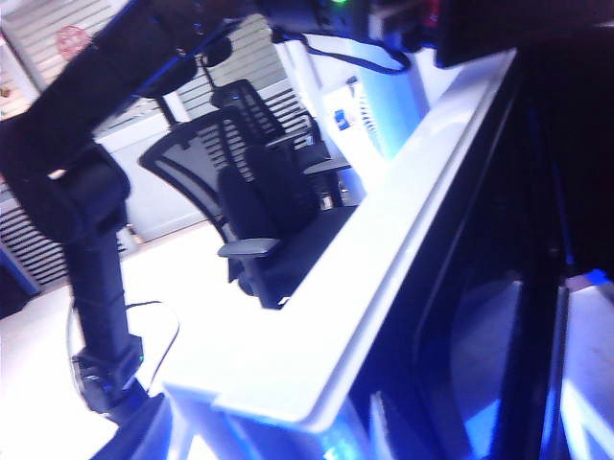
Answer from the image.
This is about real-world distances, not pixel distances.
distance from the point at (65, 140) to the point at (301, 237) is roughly 1.16 m
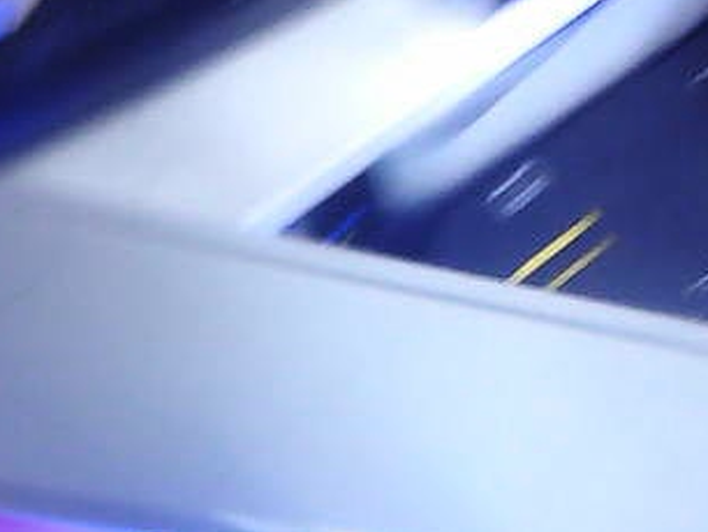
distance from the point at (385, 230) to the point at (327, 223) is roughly 0.05 m
